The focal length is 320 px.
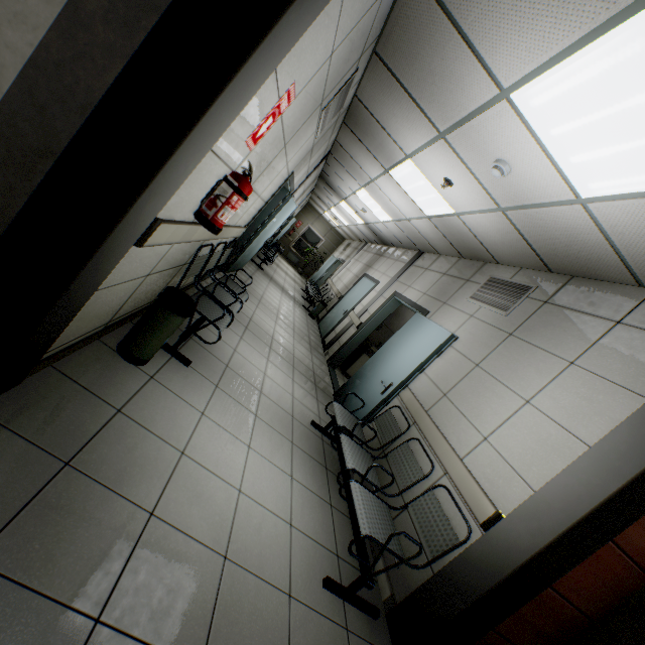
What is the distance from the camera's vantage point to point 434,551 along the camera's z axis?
2.39m

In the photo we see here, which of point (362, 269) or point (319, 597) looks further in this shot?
point (362, 269)

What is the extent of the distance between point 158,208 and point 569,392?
3.16m

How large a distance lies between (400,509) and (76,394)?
2831 millimetres

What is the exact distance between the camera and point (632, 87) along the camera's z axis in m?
1.61

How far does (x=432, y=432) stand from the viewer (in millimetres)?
3348

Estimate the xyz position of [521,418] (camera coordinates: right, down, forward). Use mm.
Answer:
(1701, 822, 2756)

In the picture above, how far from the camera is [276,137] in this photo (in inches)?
97.5

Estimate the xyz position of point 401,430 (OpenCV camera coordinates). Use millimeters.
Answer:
(935, 1280, 3811)

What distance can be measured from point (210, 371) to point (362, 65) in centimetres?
335

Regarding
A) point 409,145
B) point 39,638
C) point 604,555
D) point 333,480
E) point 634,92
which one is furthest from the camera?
point 409,145

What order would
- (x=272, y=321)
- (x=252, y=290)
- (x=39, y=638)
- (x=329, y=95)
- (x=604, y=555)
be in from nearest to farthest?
1. (x=39, y=638)
2. (x=604, y=555)
3. (x=329, y=95)
4. (x=272, y=321)
5. (x=252, y=290)

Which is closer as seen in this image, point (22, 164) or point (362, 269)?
point (22, 164)

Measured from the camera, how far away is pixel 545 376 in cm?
286

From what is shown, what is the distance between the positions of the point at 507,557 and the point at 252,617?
64.7 inches

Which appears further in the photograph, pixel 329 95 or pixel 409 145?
pixel 409 145

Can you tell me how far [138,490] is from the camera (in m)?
1.79

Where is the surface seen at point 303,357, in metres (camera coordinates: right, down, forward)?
(-0.36, 0.67, 6.22)

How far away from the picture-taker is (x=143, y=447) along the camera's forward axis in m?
2.02

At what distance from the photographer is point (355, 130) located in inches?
188

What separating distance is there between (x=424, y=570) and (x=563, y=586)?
0.91 m

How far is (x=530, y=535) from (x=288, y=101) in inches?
127

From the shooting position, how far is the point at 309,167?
19.7 feet
